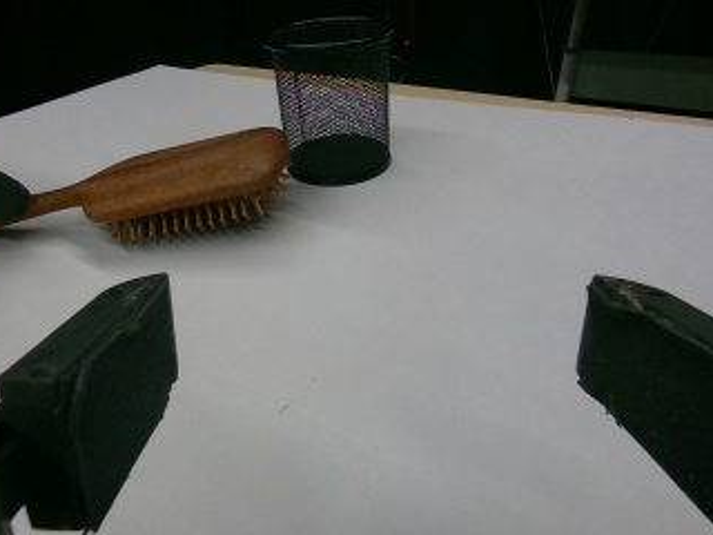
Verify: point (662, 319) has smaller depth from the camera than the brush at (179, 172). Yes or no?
yes
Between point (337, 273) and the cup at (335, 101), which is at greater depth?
the cup at (335, 101)
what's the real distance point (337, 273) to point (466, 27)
186.0 centimetres
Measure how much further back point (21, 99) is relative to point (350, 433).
102.2 centimetres
